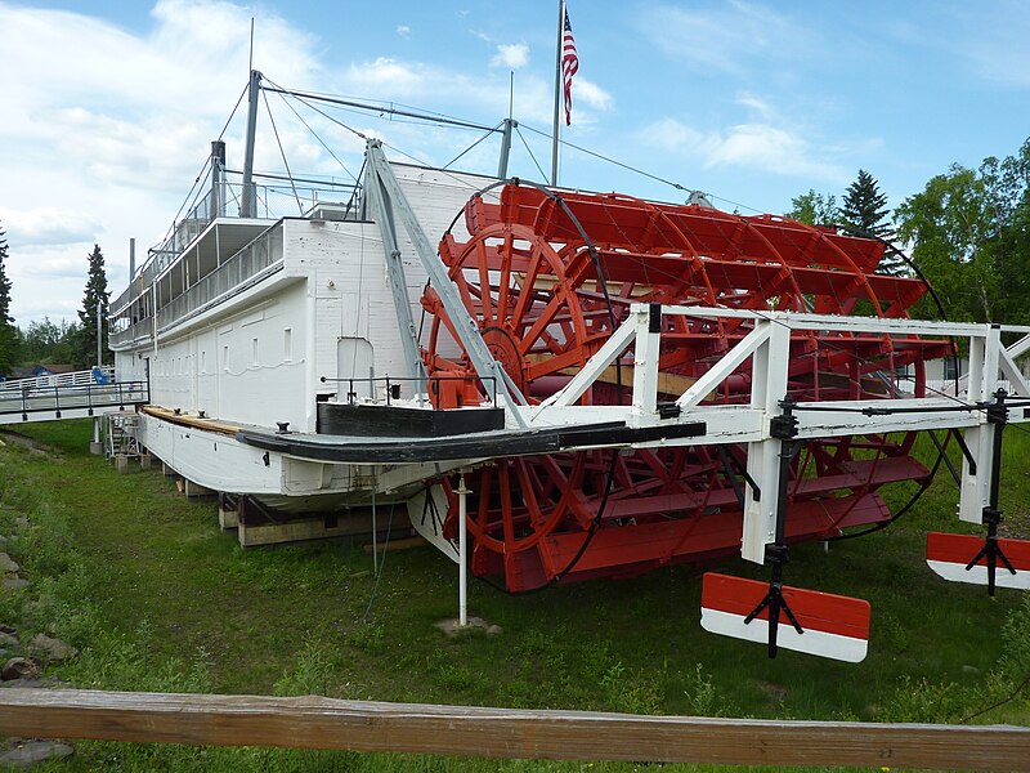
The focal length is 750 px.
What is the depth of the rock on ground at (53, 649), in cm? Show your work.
Endpoints: (30, 641), (75, 656)
Real size ~ 27.9 cm
Apparent size = sqrt((75 - 30)**2 + (656 - 641)**2) = 47 px
Depth = focal length * real size / apparent size = 750 * 27.9 / 47 = 445.2 cm
